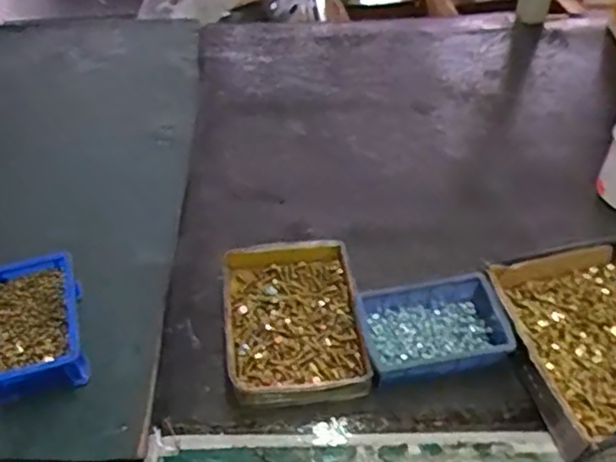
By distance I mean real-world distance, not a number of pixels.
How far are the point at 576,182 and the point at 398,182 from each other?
23.4 cm

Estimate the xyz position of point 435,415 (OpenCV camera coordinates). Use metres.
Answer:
(0.125, 0.181, 0.626)

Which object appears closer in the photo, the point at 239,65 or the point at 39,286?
the point at 39,286

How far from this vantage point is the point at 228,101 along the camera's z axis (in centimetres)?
95.6

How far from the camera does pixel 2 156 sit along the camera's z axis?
901mm

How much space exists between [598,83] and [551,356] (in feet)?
1.91

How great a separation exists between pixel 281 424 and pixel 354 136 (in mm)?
442

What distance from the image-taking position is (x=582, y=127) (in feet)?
3.25

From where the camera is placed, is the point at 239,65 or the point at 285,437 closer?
the point at 285,437

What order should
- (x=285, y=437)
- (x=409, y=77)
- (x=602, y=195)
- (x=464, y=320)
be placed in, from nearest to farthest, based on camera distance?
(x=285, y=437), (x=464, y=320), (x=602, y=195), (x=409, y=77)

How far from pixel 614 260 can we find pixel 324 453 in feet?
1.26

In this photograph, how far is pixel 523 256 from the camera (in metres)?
0.72

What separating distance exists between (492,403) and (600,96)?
62.2 cm

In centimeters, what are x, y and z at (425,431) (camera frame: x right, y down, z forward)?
(11.3, 19.4, 61.7)

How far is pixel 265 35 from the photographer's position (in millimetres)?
1086

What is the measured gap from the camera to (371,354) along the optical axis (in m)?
0.64

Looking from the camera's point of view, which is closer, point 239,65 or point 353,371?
point 353,371

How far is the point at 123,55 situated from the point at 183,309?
545 millimetres

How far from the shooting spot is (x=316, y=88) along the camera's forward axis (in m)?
0.99

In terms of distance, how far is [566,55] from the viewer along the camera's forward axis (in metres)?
1.07

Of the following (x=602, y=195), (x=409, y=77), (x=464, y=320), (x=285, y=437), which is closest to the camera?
(x=285, y=437)

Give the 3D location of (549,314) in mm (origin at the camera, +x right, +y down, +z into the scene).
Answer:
(260, 90, 689)

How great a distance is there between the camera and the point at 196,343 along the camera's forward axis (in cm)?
67.7
